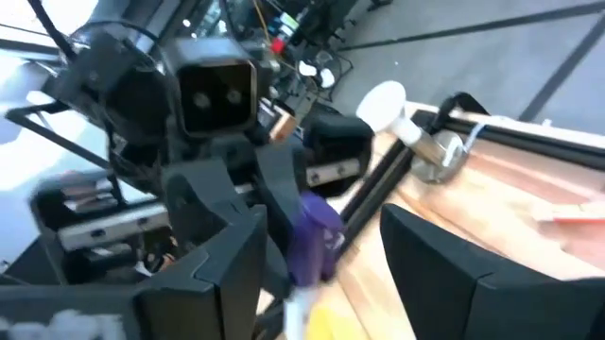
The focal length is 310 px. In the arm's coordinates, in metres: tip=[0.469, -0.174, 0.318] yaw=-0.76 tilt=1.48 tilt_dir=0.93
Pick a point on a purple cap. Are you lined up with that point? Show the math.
Purple cap: pixel (314, 235)
Going straight down, the gripper lands: below the picture
Error right in the picture ≈ -0.010 m
Error up in the picture ≈ 0.003 m
Picture right, in the arm's axes = (cos(yaw), sin(yaw)) = (cos(-0.76), sin(-0.76)) = (0.725, -0.689)
Picture up, in the arm's axes = (-sin(yaw), cos(yaw)) = (0.689, 0.725)
Move = error right × picture right + error up × picture up = -0.010 × (0.725, -0.689) + 0.003 × (0.689, 0.725) = (-0.005, 0.009) m
Goal = tip + move = (0.469, -0.174) + (-0.005, 0.009) = (0.464, -0.165) m
Distance to move = √((-0.005)² + 0.009²) = 0.010 m
Lined up (within 0.02 m)? 0.010 < 0.02, so yes
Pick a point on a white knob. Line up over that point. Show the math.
White knob: pixel (384, 102)
Going straight down, the gripper lands: below the picture
Error right in the picture ≈ 0.016 m
Error up in the picture ≈ 0.374 m
Picture right, in the arm's axes = (cos(yaw), sin(yaw)) = (cos(-0.76), sin(-0.76)) = (0.725, -0.689)
Picture up, in the arm's axes = (-sin(yaw), cos(yaw)) = (0.689, 0.725)
Move = error right × picture right + error up × picture up = 0.016 × (0.725, -0.689) + 0.374 × (0.689, 0.725) = (0.269, 0.260) m
Goal = tip + move = (0.469, -0.174) + (0.269, 0.260) = (0.738, 0.086) m
Distance to move = √(0.269² + 0.260²) = 0.374 m
Already lined up (within 0.02 m)? 0.374 ≥ 0.02, so no
